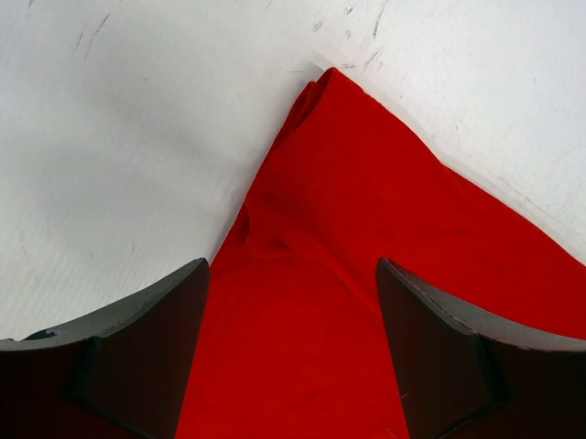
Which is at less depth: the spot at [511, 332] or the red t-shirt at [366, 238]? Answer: spot at [511, 332]
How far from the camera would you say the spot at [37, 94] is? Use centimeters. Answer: 16.7
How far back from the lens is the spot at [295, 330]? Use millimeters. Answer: 229
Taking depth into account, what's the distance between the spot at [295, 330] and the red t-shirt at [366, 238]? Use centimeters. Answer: 7.5
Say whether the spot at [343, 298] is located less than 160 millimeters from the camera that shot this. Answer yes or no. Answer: No.
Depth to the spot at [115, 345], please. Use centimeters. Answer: 7.5
